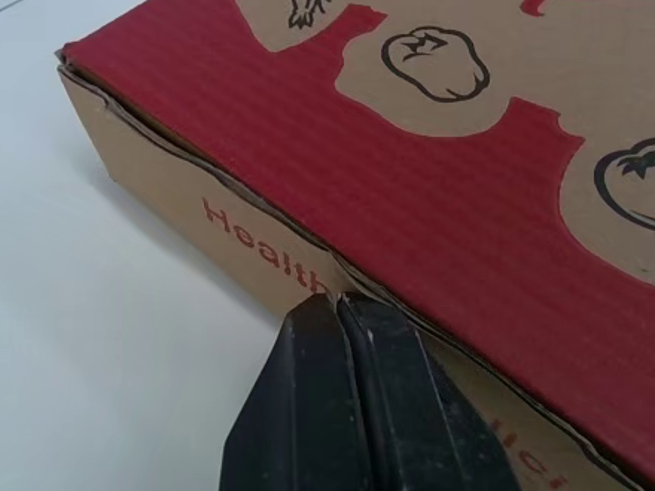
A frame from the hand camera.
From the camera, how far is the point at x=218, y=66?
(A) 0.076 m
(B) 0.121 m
B

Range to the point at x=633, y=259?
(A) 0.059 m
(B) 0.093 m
B

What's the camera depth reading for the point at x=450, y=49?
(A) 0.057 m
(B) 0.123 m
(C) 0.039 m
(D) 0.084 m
B

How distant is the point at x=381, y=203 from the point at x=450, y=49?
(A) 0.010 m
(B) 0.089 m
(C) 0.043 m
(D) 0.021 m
C

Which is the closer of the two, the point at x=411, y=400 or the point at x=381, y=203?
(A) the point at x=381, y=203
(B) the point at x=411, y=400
B

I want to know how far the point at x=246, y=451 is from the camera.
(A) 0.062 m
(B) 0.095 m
A

